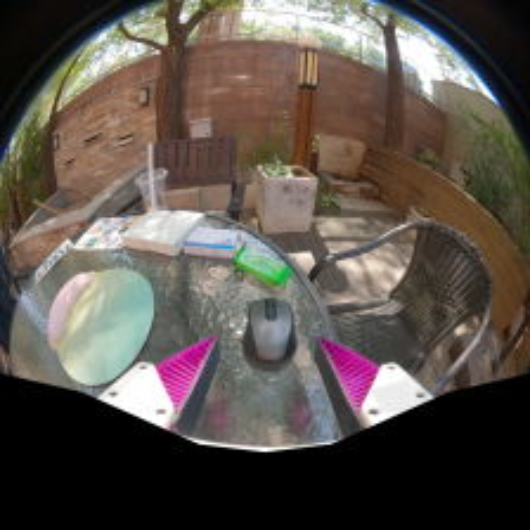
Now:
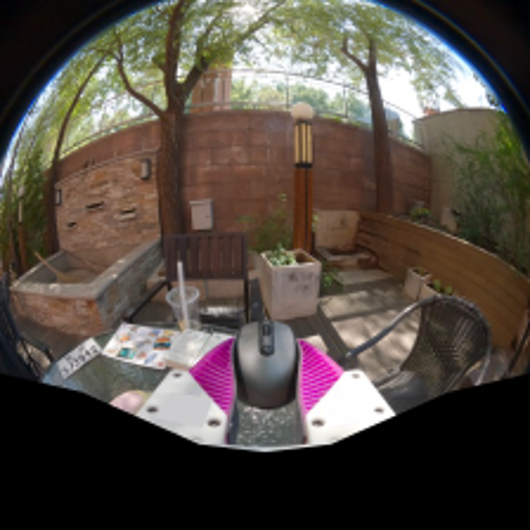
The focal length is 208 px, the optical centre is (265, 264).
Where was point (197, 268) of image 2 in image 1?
[185, 173]
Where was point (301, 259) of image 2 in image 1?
[298, 173]
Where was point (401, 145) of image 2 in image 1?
[416, 95]
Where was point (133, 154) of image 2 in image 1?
[132, 85]
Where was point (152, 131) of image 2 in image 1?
[152, 63]
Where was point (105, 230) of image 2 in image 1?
[102, 159]
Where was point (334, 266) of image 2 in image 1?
[335, 190]
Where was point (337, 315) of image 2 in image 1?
[331, 236]
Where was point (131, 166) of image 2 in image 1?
[129, 96]
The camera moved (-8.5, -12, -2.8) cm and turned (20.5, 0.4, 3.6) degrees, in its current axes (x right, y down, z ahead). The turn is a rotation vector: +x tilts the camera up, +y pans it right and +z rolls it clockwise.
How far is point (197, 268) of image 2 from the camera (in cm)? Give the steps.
Match in image 1: (185, 173)
Lens distortion: too large to triangulate
Depth ≈ 114.0 cm
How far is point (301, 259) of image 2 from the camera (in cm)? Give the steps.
Match in image 1: (298, 173)
Lens distortion: too large to triangulate
Depth ≈ 199.2 cm
